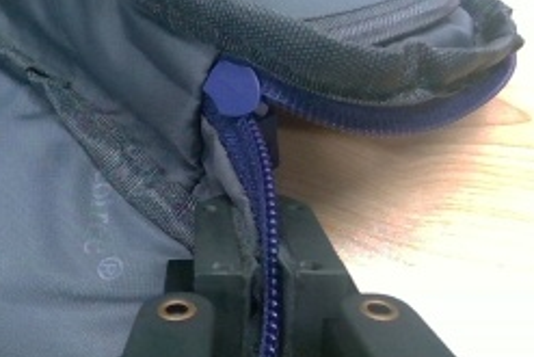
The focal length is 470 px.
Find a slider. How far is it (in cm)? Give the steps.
Location: (230, 85)
Opposite edges: (232, 63), (232, 115)
Size in pixels = 115 − 63 = 52 px
Real size ≈ 1.0 cm
Distance = focal length × real size / size in pixels = 470 × 1.0 / 52 = 9.0 cm
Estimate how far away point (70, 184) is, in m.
0.112
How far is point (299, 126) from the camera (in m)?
0.140
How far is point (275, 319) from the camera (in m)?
0.082
